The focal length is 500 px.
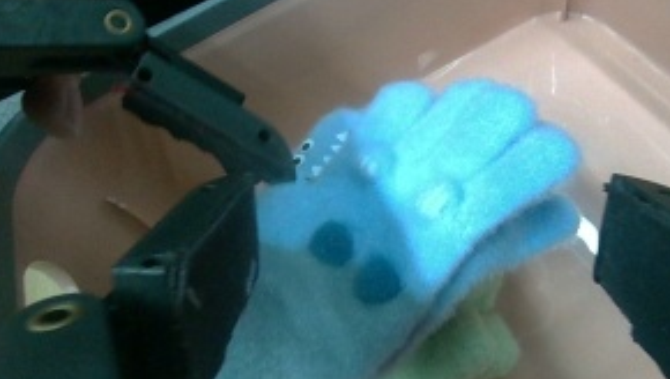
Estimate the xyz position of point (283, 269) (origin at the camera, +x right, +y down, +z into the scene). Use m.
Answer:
(-0.014, 0.022, 0.141)

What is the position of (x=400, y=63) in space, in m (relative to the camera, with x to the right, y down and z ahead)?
(0.032, -0.061, 0.240)

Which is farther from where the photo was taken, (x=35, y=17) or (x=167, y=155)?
(x=167, y=155)

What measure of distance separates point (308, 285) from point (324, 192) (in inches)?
1.16

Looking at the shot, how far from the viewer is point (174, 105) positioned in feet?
0.376

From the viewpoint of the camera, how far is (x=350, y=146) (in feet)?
0.529

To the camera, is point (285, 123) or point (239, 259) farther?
point (285, 123)

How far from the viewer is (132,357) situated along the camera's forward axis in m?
0.073

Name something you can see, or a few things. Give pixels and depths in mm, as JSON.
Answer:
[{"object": "glove", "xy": [398, 209], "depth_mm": 141}]

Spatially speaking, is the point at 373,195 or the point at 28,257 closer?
the point at 373,195

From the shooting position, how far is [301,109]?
0.236 meters

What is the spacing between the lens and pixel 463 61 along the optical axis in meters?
0.252

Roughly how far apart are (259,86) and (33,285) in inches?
4.36

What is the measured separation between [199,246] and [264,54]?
151 millimetres

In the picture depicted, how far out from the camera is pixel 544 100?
227 mm

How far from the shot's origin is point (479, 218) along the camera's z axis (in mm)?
128

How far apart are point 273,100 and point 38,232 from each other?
0.339 ft

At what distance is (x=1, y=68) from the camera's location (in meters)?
0.106
